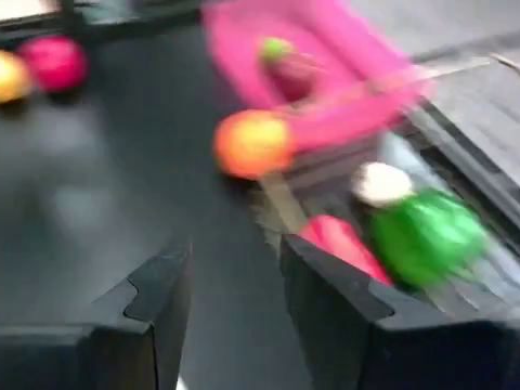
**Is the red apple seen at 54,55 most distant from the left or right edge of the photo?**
right

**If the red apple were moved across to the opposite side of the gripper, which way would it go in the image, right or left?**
right

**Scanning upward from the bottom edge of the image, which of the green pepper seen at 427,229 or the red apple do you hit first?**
the green pepper

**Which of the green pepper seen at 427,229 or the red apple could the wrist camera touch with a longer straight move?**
the red apple

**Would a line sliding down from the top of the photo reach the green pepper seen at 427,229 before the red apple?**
no

